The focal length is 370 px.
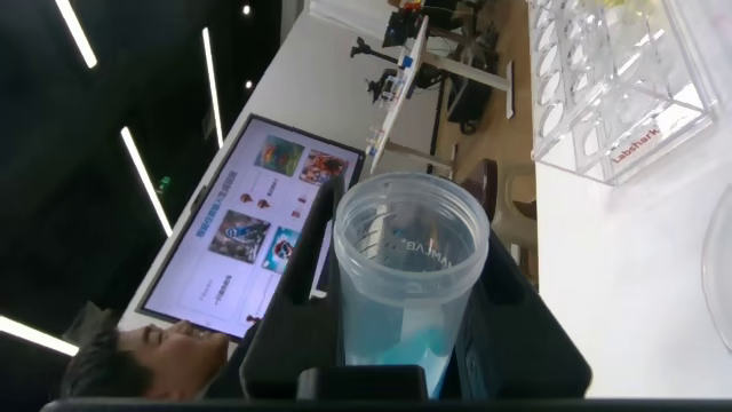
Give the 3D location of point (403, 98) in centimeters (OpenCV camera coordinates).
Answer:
(29.1, -70.1, 245.1)

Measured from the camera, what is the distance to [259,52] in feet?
17.78

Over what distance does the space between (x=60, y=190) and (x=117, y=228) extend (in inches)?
33.94

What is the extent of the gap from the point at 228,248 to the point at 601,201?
111.24 inches

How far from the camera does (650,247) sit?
0.782 feet

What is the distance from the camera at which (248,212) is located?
2978 mm

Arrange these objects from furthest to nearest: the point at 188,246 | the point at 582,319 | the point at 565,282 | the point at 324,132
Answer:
the point at 324,132, the point at 188,246, the point at 565,282, the point at 582,319

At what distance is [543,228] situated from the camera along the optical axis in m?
0.36

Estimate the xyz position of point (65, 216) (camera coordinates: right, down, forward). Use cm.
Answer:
(-288.5, 12.0, 359.1)

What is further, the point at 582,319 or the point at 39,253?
the point at 39,253

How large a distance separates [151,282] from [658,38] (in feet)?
9.89

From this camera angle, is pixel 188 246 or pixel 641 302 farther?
pixel 188 246

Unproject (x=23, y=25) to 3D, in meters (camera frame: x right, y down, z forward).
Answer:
(-2.572, -1.369, 2.806)

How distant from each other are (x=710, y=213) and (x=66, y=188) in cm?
446.3

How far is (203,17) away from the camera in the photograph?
14.226 feet

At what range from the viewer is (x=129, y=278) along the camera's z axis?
465.3 centimetres

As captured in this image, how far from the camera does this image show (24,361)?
3401 mm

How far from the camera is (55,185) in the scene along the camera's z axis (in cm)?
339.3

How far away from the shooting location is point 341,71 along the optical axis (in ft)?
13.76

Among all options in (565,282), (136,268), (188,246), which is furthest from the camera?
(136,268)

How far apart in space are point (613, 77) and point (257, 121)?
11.105 ft

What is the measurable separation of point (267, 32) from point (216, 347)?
5.53 m
